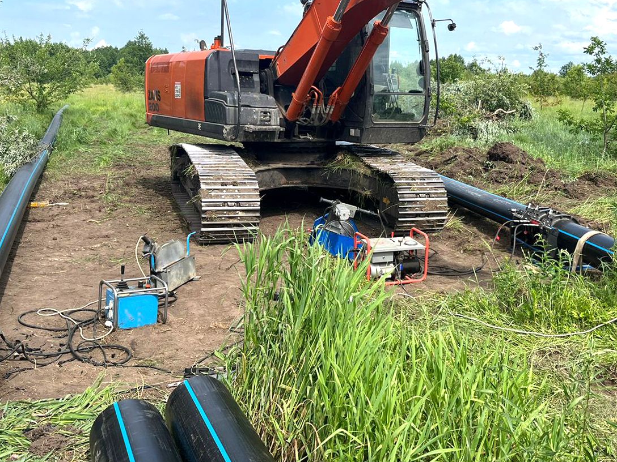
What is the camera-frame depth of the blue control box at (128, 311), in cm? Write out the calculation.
Edge pixels: (104, 308), (158, 308)
Real size across the view ≈ 39.5 cm
Apparent size = 158 − 104 = 54 px
Focal length ≈ 650 px
Depth = focal length × real size ÷ apparent size = 650 × 39.5 ÷ 54 = 475.5 cm
